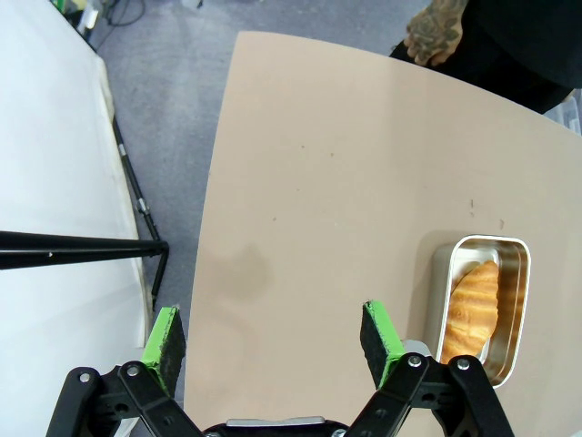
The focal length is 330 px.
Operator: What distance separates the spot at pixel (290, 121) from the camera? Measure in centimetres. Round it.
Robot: 36 centimetres
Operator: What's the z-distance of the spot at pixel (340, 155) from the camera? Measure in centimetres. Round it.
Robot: 36 centimetres
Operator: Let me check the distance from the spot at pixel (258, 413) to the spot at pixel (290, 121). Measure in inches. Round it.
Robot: 13 inches
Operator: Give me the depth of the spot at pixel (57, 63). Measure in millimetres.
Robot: 844 millimetres
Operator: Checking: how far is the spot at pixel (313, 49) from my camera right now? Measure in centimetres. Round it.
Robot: 36 centimetres
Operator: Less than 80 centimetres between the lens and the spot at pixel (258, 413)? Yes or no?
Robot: yes
